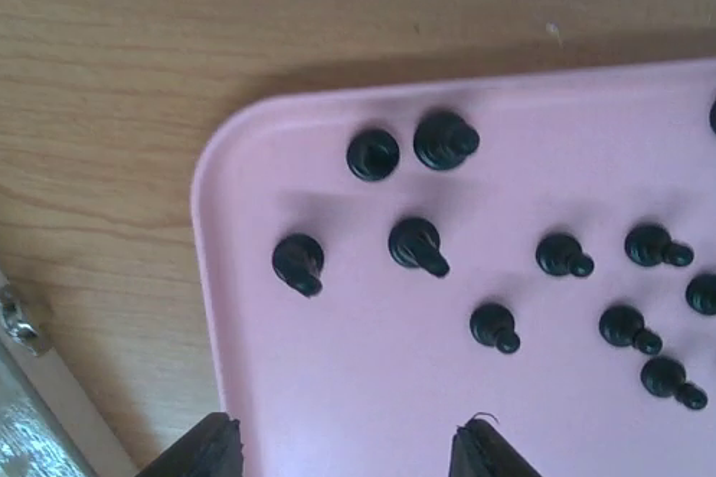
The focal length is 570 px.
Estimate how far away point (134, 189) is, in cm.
19.1
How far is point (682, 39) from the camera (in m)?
0.191
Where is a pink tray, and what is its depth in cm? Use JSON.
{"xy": [352, 384], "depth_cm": 20.6}
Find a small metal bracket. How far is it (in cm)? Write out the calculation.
Pixel: (25, 319)
Endpoints: (10, 338), (35, 303)
Size in pixels = √((35 − 10)² + (338 − 303)²) = 43 px
Real size ≈ 1.4 cm
Distance from the camera = focal length × real size / size in pixels = 570 × 1.4 / 43 = 18.6 cm
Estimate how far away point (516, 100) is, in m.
0.189
